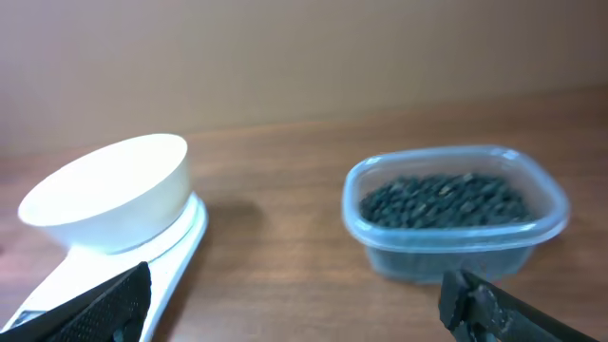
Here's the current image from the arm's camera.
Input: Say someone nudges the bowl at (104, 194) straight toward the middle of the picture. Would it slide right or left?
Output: right
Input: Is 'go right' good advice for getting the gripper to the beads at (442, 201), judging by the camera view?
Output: yes
